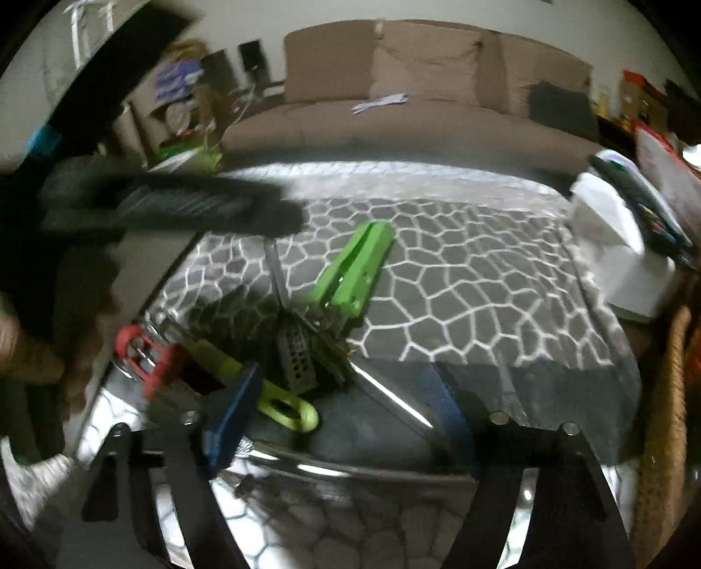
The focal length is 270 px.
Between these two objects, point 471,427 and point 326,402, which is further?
point 326,402

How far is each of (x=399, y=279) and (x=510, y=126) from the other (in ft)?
3.068

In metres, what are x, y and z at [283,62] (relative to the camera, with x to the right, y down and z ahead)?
(-0.388, -1.454, 1.233)

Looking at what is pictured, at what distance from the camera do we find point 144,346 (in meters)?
0.202

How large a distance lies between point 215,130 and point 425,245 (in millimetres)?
1261

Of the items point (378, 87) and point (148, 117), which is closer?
point (378, 87)

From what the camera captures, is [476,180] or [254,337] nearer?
[254,337]

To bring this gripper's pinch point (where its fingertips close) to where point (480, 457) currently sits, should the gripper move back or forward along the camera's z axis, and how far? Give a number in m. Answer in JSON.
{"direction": "back", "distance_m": 0.070}

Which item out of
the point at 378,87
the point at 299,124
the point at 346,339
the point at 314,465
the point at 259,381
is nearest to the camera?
the point at 259,381

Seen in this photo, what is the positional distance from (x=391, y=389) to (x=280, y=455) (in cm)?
8.5

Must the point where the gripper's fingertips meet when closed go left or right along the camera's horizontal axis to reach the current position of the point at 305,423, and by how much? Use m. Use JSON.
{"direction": "left", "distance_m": 0.025}

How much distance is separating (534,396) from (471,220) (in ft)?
0.734

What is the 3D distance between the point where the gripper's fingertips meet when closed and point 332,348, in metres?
0.047

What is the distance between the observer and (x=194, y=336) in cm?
22.2

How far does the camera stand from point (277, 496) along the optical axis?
5.07 inches

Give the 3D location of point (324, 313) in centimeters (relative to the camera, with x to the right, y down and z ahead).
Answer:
(-1.4, 1.7, 19.7)

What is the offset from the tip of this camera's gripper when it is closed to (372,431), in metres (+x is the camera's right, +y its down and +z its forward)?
(0.017, 0.055, 0.027)

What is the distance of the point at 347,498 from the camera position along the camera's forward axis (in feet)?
0.414

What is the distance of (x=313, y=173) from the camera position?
0.438 metres

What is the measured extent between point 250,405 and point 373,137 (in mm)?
936

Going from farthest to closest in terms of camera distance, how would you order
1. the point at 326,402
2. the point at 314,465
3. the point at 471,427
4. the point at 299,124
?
the point at 299,124 > the point at 326,402 > the point at 314,465 > the point at 471,427

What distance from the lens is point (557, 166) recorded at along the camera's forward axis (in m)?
0.651

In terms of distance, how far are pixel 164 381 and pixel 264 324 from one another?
0.103 meters

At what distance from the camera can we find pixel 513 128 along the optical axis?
702mm

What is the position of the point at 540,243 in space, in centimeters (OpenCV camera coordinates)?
(23.7, -5.7, 25.9)

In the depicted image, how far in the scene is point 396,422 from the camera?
0.519 ft

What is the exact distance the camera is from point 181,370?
0.186m
